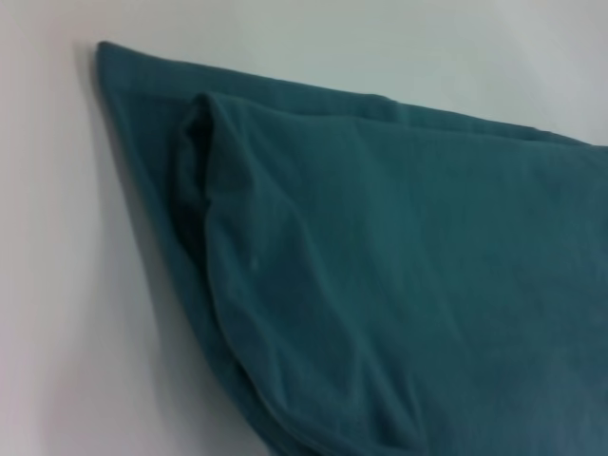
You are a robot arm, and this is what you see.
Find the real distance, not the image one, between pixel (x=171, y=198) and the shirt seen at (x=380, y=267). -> around 4 inches
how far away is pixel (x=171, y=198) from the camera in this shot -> around 9 inches
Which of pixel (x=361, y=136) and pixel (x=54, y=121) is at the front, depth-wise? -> pixel (x=54, y=121)
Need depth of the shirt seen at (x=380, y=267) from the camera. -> around 12 inches
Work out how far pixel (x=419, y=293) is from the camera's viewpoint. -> around 12 inches
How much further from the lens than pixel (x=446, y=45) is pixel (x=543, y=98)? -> around 3 inches
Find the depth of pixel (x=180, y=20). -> around 11 inches
